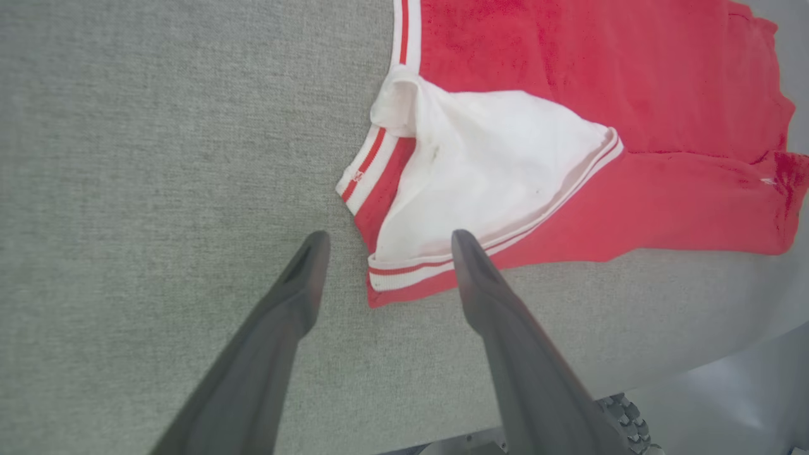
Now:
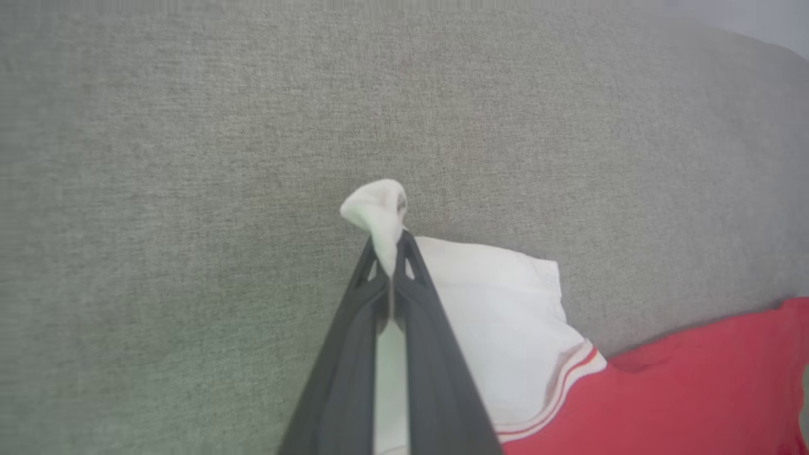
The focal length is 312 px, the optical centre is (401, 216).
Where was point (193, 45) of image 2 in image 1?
out of view
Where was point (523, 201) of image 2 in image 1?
out of view
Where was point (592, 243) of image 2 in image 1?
out of view
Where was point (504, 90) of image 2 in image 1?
out of view
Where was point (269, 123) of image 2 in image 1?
out of view
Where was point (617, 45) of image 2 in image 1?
out of view
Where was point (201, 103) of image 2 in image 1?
out of view
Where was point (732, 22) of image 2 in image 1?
out of view
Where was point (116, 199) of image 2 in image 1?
out of view
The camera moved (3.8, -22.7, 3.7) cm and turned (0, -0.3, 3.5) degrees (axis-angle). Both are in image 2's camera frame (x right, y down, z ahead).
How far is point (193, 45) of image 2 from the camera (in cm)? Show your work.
Same point in image 1: out of view, so can't triangulate
Estimated depth ≈ 14.1 cm
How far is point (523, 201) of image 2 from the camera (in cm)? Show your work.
Same point in image 1: out of view, so can't triangulate
Estimated depth ≈ 18.0 cm
